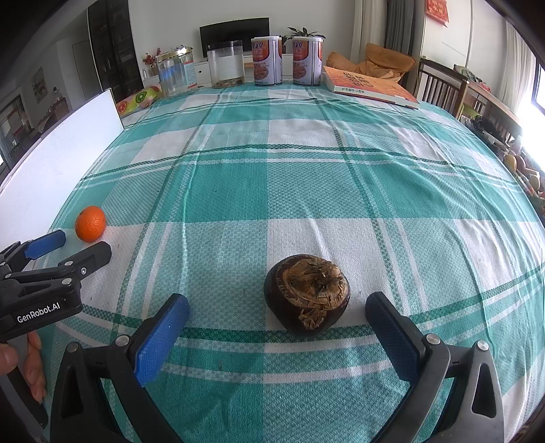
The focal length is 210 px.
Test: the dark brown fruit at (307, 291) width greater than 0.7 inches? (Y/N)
Y.
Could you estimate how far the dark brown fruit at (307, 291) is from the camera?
Approximately 3.6 inches.
